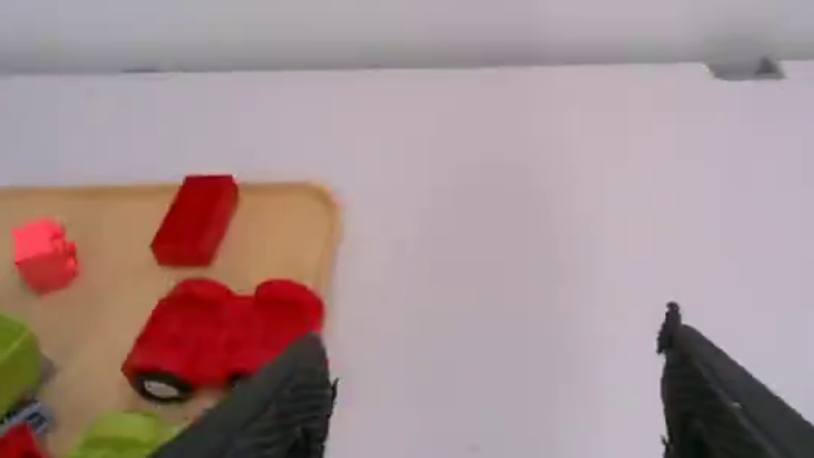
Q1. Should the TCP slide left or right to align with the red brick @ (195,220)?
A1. Left.

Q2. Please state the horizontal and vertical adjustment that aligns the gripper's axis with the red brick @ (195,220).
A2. 0.190 m left, 0.140 m down.

